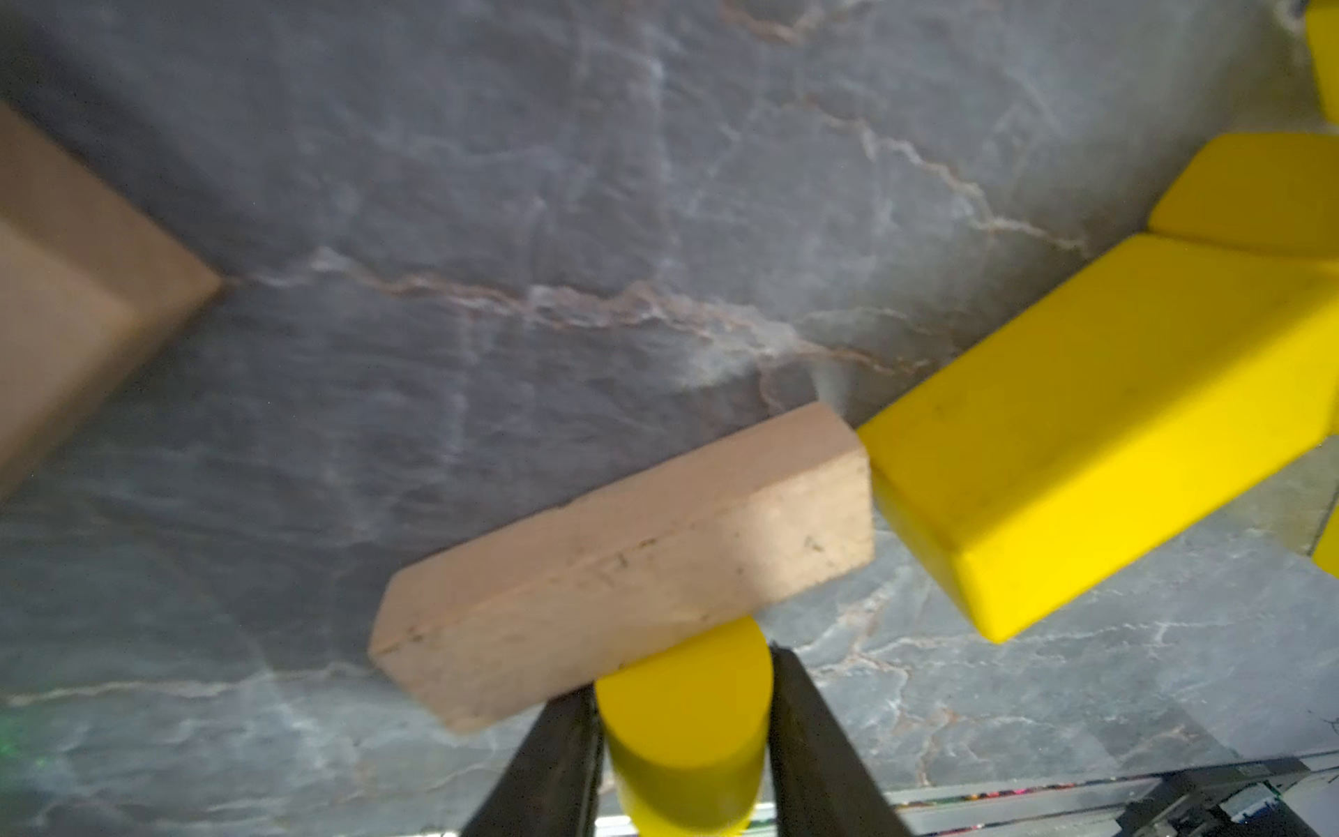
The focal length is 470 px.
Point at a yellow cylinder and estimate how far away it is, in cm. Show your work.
Location: (685, 707)
Opposite edges: (610, 755), (768, 719)
Size in the image = √((768 − 610)² + (755 − 719)²) = 162 px
Real size ≈ 2.5 cm
Depth = focal length × real size ÷ size in the image = 470 × 2.5 ÷ 162 = 7.3 cm
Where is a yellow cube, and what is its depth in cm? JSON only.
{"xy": [1155, 388], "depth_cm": 6.2}
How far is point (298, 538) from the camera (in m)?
0.07
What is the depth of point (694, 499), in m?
0.07
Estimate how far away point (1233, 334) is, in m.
0.06
